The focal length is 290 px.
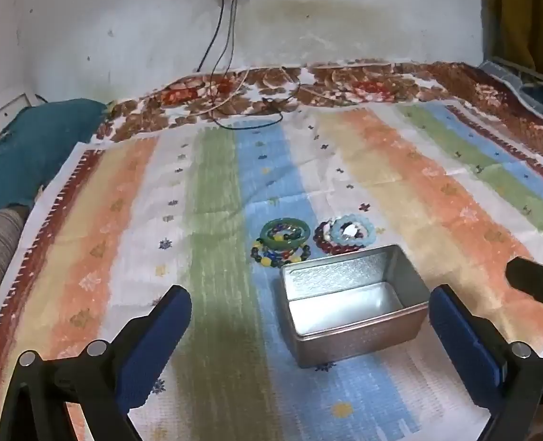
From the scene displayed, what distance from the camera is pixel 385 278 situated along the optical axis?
336 mm

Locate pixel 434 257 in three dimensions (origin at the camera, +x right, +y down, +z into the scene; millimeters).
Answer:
(226, 55, 362)

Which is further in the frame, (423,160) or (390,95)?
(390,95)

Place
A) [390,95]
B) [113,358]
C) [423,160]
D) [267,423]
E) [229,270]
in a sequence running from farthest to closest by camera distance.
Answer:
[390,95], [423,160], [229,270], [267,423], [113,358]

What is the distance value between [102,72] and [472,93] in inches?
57.45

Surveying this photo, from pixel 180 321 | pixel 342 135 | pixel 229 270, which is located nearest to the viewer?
pixel 180 321

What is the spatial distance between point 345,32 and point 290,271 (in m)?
1.024

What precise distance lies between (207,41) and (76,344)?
1003mm

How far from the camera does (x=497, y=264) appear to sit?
331 mm

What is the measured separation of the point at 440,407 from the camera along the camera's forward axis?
200 millimetres

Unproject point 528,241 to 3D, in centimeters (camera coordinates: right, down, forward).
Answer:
(42.6, 4.2, 34.8)

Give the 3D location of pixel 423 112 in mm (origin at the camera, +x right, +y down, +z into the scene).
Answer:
(470, -341, 783)

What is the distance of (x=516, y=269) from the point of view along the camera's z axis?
0.110 m

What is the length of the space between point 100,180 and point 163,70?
55.6 cm

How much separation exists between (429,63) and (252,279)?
1.206 m

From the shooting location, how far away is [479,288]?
0.306m

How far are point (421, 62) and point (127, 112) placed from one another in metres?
1.202

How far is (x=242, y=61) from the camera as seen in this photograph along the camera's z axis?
0.967 metres

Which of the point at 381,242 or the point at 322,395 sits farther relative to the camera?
the point at 381,242

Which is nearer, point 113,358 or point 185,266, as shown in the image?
point 113,358

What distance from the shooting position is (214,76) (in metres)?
0.976

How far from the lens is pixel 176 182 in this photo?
22.63 inches

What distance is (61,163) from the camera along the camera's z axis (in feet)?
2.206
